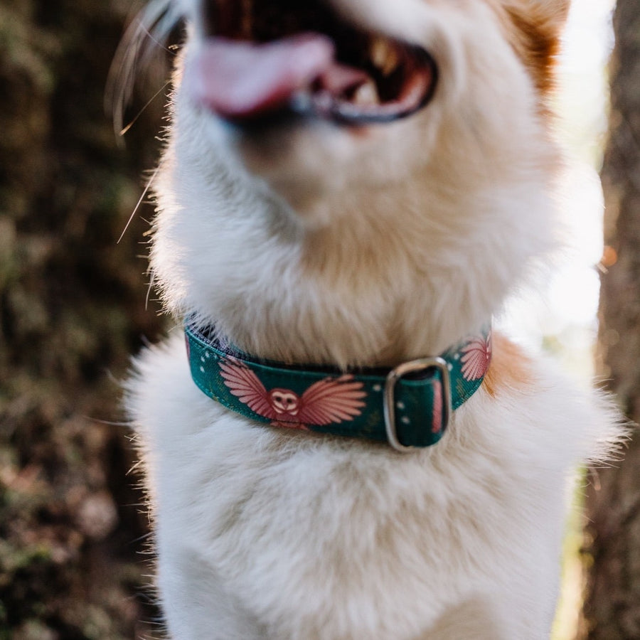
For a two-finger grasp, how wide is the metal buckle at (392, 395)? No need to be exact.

I'd say 3 cm.

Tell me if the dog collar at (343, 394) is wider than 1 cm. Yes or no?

yes

